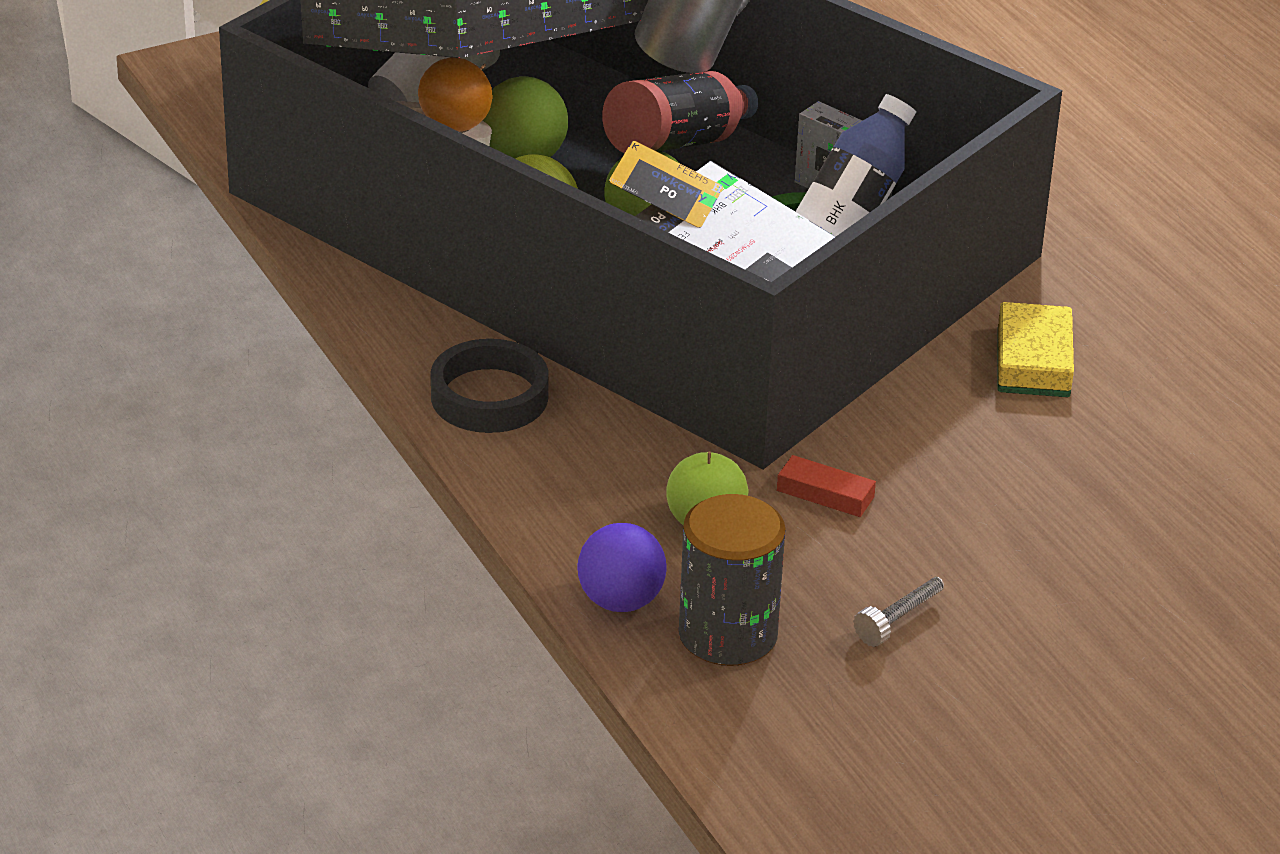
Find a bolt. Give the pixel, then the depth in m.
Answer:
(880, 621), 2.337 m

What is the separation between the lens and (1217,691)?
232.3 cm

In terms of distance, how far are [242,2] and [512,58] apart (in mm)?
1562

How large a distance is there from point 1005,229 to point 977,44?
0.416 meters

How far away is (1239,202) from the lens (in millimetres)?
2842

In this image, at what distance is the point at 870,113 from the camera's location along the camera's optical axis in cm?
280.0

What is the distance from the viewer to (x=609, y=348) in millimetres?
2569

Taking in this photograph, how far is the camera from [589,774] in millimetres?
3274

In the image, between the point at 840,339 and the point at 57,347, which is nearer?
the point at 840,339

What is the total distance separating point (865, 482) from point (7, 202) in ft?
6.286

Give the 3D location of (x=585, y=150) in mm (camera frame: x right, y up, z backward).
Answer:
(-50, 252, -2875)

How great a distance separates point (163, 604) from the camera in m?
3.467

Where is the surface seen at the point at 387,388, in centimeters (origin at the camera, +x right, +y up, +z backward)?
(-20.7, 3.2, -258.8)

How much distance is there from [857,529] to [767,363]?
14.7 cm

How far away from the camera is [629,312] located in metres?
2.532

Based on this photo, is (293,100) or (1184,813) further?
(293,100)

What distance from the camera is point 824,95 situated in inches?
111.27

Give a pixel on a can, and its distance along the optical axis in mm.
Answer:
(731, 579), 2274 mm
